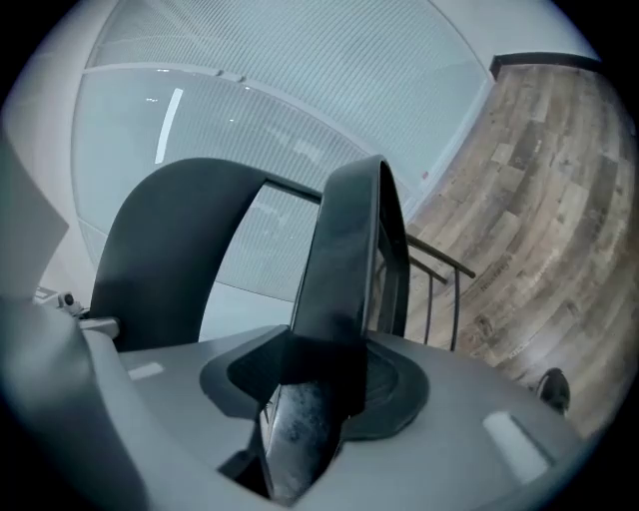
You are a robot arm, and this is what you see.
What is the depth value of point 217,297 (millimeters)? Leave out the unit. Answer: 1049
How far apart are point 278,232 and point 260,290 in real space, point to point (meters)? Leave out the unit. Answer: 0.487
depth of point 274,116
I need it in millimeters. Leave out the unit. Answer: 483
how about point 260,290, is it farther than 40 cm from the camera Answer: yes
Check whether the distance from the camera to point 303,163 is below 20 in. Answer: no
